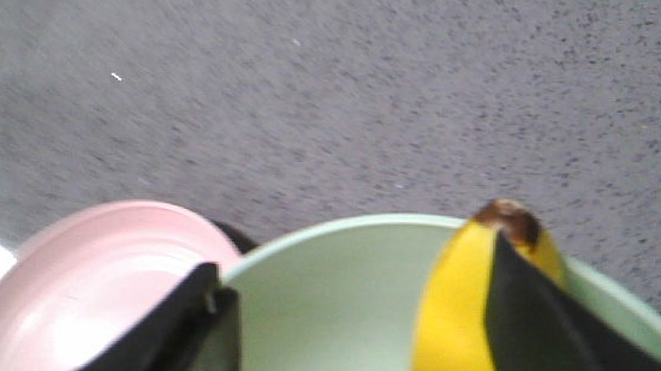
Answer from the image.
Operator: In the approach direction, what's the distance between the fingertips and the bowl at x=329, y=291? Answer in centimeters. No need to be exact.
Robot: Still 9cm.
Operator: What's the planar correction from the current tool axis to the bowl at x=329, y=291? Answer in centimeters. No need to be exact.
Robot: It's 1cm to the left and 6cm down in the gripper's frame.
